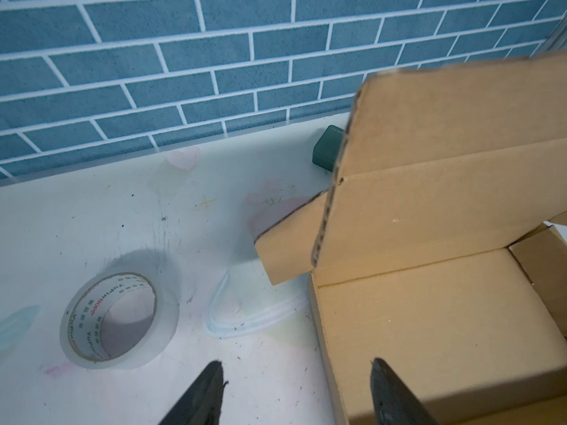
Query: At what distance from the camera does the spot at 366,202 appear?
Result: 12.6 cm.
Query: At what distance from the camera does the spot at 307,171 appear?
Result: 40.1 cm.
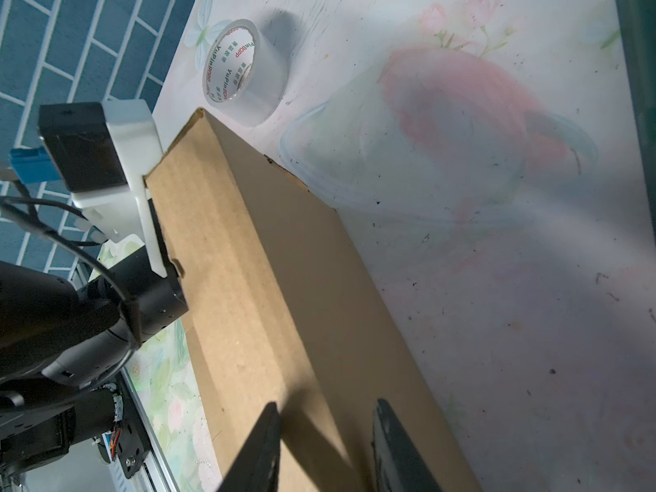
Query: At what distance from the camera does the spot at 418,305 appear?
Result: 23.0 cm.
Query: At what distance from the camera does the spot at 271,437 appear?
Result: 7.6 cm.
